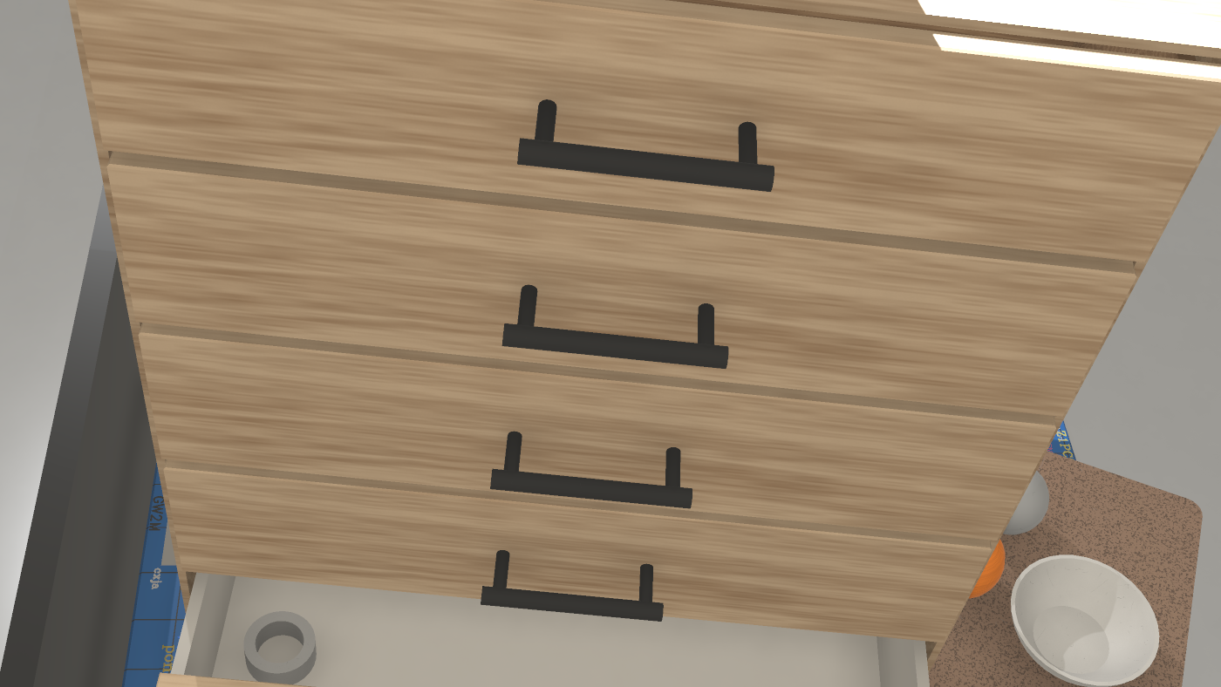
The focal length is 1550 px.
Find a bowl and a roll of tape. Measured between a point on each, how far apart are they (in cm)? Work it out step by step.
Bowl: pixel (1084, 621), depth: about 114.7 cm
Roll of tape: pixel (275, 629), depth: about 105.6 cm
Offset across the image: about 57.8 cm
Depth offset = 114.7 - 105.6 = 9.1 cm
Distance = sqrt(offset across the image^2 + depth offset^2) = sqrt(57.8^2 + 9.1^2) = 58.5 cm
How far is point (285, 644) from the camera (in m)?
1.060
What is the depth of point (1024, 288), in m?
0.736
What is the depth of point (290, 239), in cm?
73.2
